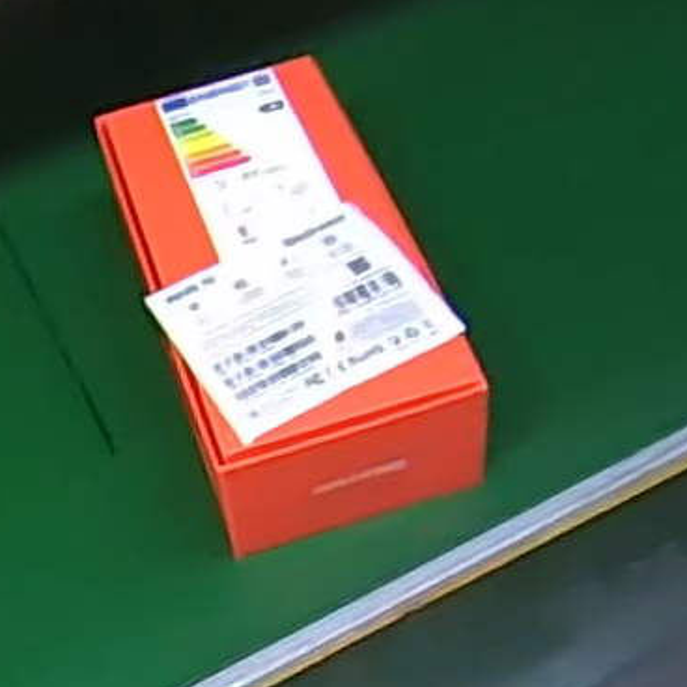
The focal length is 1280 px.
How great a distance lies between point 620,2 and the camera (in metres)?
0.739

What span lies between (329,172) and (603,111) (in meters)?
0.319

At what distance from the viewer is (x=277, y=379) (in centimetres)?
41.8

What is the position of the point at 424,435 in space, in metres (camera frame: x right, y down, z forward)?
(0.027, 0.031, 0.432)

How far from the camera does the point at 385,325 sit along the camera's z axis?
430mm

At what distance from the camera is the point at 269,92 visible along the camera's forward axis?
0.515 metres

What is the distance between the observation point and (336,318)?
1.419 feet

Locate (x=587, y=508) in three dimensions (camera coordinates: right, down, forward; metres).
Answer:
(0.084, 0.058, 0.454)

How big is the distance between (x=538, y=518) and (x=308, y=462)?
91mm

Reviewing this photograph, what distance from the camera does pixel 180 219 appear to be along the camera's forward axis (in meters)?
0.470

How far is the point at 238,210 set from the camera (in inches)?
18.54

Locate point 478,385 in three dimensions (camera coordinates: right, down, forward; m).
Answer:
(0.043, 0.014, 0.420)

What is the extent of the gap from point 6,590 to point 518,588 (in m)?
0.179

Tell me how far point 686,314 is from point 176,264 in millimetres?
370

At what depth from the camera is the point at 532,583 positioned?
436mm

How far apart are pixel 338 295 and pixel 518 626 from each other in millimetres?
124

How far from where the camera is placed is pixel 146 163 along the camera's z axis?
1.614 feet
